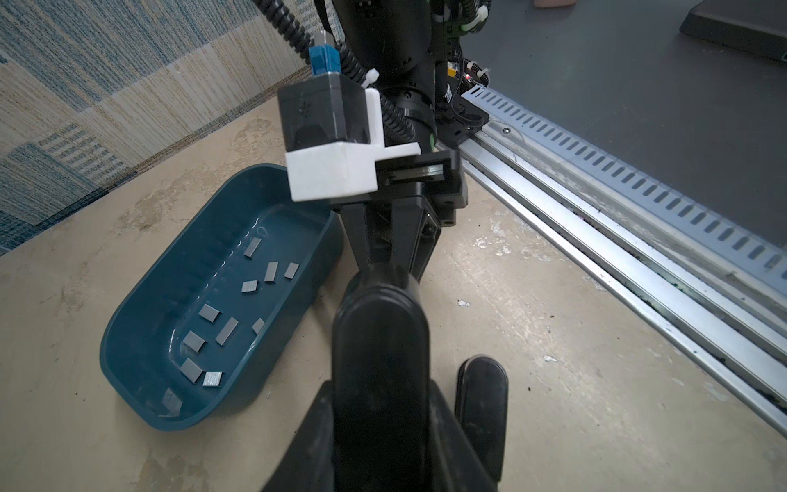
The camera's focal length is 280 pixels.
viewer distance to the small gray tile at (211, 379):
11 inches
